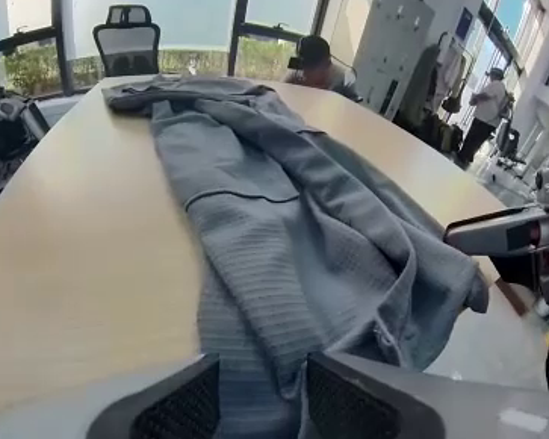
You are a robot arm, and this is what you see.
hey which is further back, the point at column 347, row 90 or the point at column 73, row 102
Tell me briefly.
The point at column 73, row 102 is farther.
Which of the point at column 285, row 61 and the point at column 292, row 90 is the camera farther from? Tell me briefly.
The point at column 285, row 61 is further away.
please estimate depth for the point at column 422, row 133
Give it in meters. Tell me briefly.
Roughly 2.84 m from the viewpoint.
